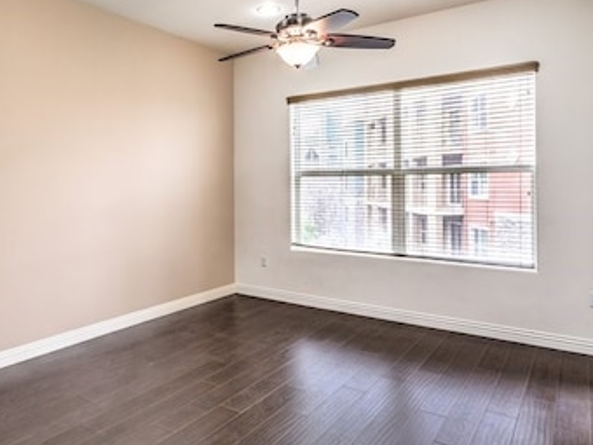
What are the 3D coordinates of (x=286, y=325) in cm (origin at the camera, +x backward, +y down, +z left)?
(-449, 96, 12)

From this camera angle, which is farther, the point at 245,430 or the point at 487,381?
the point at 487,381

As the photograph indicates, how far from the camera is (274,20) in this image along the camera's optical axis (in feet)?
14.5

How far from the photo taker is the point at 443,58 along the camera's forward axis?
172 inches

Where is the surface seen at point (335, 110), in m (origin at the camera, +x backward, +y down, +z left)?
(-5.00, -1.17, -0.37)

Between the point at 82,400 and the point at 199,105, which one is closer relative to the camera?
the point at 82,400

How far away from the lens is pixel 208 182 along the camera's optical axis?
523 cm

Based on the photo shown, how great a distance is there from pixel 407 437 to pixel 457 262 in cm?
215

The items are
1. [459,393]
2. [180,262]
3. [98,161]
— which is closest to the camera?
[459,393]

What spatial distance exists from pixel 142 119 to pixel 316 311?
262cm

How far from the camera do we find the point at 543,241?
4.11 meters

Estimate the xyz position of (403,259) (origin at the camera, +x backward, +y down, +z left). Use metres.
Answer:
(-4.68, 0.34, -0.97)

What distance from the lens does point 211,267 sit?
533 cm

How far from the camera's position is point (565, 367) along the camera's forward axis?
374 centimetres

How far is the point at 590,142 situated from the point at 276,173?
2.81m

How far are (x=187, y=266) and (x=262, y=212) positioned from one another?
1081mm

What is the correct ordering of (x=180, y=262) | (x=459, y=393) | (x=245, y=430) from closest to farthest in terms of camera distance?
(x=245, y=430) → (x=459, y=393) → (x=180, y=262)

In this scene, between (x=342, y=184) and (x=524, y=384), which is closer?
(x=524, y=384)

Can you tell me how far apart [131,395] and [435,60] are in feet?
12.2

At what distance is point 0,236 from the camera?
126 inches

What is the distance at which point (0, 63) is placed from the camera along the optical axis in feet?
10.3

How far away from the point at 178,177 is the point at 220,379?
235 cm

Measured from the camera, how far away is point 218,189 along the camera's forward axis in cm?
539
